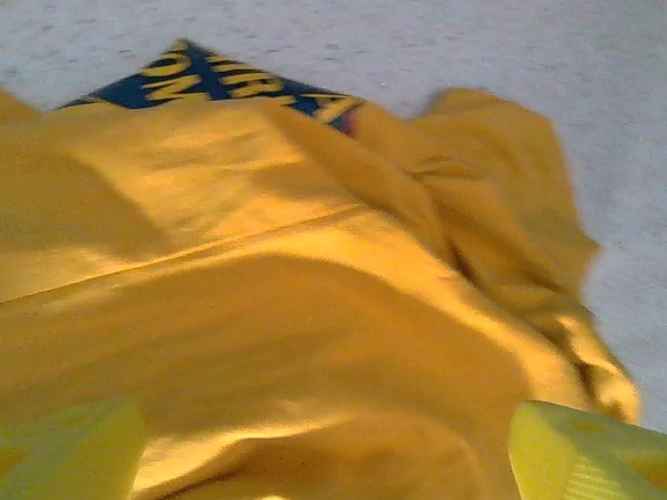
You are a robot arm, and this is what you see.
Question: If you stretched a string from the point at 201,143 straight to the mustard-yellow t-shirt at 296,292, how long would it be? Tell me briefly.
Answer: Roughly 2.8 in.

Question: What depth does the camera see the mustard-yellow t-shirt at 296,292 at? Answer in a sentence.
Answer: It's roughly 7.3 in from the lens.

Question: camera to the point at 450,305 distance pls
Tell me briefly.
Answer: About 7.9 in.

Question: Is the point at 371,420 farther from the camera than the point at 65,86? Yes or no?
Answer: no

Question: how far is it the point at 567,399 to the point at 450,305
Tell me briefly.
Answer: Roughly 3.3 in in a straight line.

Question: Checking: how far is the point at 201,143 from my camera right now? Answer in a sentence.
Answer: It's roughly 6.8 in from the lens.

